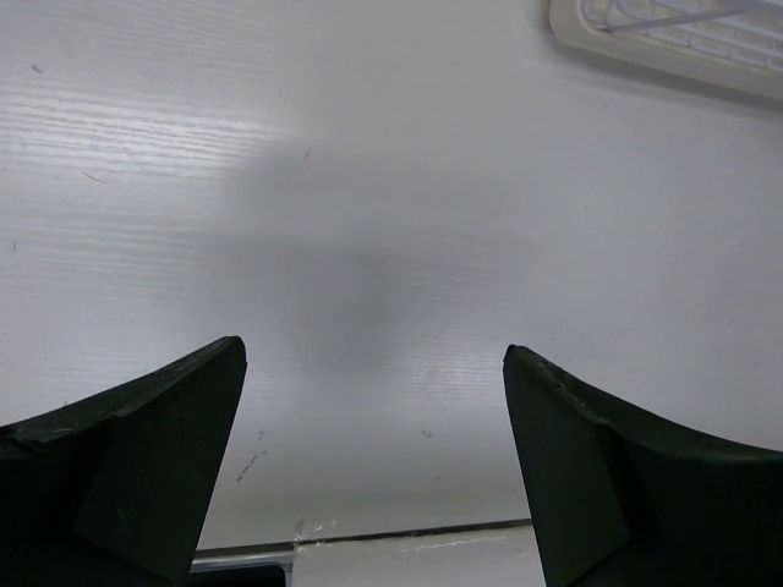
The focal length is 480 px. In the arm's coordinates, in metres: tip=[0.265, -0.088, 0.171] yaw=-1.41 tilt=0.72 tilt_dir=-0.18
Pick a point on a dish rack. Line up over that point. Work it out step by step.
Dish rack: at (716, 42)
Going straight down, the gripper lands at: (311, 271)
Offset right in the image ~ 0.237 m
Offset up in the image ~ 0.138 m
Image right, in the arm's axes = (cos(yaw), sin(yaw)) = (cos(-1.41), sin(-1.41)) = (0.160, -0.987)
Image up, in the arm's axes = (-sin(yaw), cos(yaw)) = (0.987, 0.160)
Move = offset right * image right + offset up * image up = 0.237 * (0.160, -0.987) + 0.138 * (0.987, 0.160) = (0.174, -0.212) m
Target = tip + move = (0.265, -0.088) + (0.174, -0.212) = (0.439, -0.300) m
Distance to move = sqrt(0.174**2 + (-0.212)**2) = 0.274 m
Lined up already (within 0.02 m)? 0.274 >= 0.02, so no
